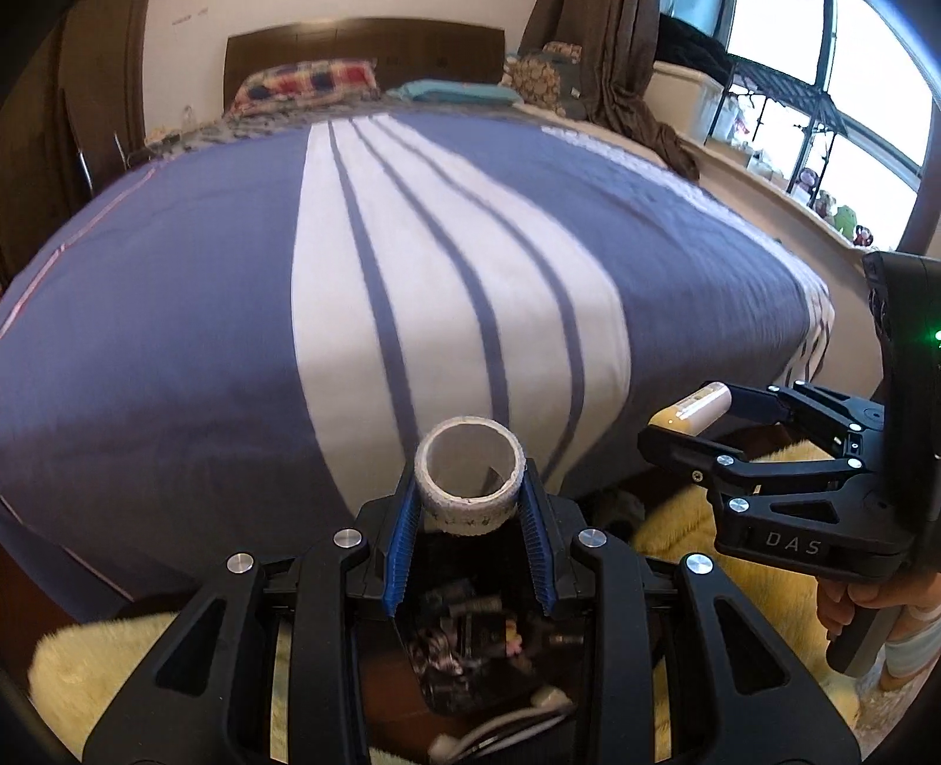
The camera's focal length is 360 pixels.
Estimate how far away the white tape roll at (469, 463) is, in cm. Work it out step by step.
Actual size ~ 3.8 cm
Edges: (469, 416), (469, 535)
Size in the image = 535 - 416 = 119 px
Distance from the camera = focal length * actual size / size in the image = 360 * 3.8 / 119 = 11.5 cm
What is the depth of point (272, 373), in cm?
15.9
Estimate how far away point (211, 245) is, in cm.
21.5
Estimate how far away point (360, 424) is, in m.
0.178
